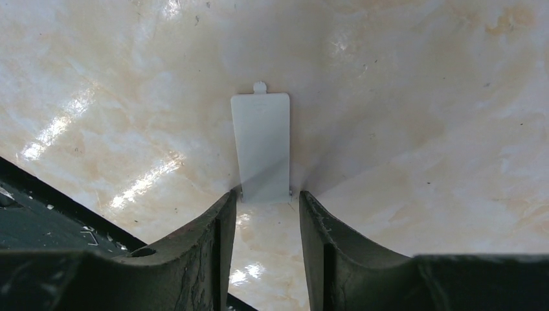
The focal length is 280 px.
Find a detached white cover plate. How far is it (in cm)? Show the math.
Pixel: (259, 108)
Endpoints: (236, 142), (289, 142)
Size in the image = 289 - 236 = 53 px
Actual size ~ 2.4 cm
Depth = focal length * actual size / size in the image = 280 * 2.4 / 53 = 12.7 cm
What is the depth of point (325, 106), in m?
0.118
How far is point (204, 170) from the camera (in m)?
0.139
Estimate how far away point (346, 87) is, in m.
0.113
